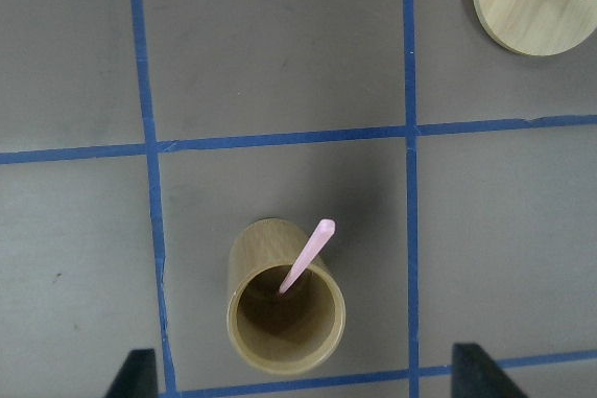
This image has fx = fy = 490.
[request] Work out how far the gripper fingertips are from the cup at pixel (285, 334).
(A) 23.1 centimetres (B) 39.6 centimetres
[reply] A
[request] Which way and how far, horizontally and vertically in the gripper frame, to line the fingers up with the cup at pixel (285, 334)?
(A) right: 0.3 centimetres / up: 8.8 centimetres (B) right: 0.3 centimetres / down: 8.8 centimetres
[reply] B
